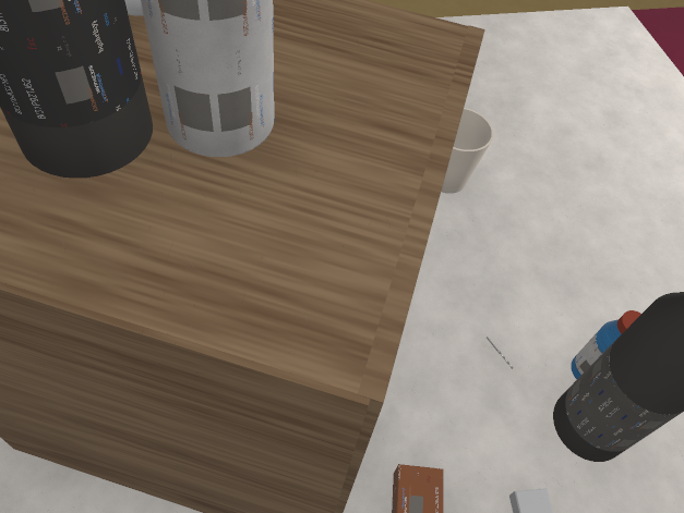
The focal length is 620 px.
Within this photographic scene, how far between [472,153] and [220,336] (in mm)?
598

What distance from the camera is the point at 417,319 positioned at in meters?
0.79

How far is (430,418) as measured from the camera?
28.41 inches

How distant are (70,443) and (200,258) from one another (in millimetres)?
329

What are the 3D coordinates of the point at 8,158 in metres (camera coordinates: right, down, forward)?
(-0.192, -0.057, 0.360)

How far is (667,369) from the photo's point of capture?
52.8 cm

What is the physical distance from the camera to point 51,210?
1.123ft

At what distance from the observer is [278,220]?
1.151 feet

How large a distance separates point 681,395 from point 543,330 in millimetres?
260

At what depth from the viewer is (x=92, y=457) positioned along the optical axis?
1.923ft

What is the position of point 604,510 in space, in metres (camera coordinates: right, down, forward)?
(0.288, 0.278, 0.679)

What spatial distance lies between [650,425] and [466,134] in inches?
18.45

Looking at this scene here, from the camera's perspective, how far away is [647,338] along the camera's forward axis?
0.54 metres

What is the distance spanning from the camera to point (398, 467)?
65.1 cm

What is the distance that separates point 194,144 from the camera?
1.187 ft

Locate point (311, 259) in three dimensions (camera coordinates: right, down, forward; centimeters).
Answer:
(-1.7, 0.2, 33.8)
